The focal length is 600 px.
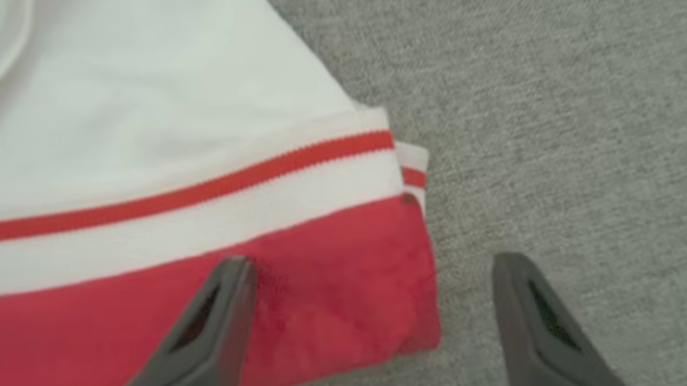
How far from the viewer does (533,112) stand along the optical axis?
0.423ft

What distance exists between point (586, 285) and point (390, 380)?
0.141 ft

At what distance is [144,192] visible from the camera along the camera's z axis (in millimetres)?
118

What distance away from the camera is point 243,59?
0.407ft

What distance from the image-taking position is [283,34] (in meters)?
0.126

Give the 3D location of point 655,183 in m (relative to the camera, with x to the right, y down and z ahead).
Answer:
(0.065, -0.002, 0.123)

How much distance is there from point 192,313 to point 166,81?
0.054 m

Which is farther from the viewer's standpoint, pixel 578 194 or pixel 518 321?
pixel 578 194

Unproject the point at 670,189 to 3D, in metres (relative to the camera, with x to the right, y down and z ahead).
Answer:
(0.068, -0.001, 0.123)

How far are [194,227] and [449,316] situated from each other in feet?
0.172

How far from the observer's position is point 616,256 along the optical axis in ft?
0.390

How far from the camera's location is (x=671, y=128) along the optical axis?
12.7cm

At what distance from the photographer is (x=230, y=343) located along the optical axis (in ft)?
0.291

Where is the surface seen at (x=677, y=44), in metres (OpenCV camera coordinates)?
(0.075, -0.033, 0.134)

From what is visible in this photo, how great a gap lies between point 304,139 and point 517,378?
0.056 metres

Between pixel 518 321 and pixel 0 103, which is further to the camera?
pixel 0 103

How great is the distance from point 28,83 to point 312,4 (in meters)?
0.063

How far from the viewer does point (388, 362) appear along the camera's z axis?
11.4 cm

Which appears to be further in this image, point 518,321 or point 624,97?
point 624,97

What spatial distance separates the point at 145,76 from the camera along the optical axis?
12.4 centimetres

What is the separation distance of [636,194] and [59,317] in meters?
0.117
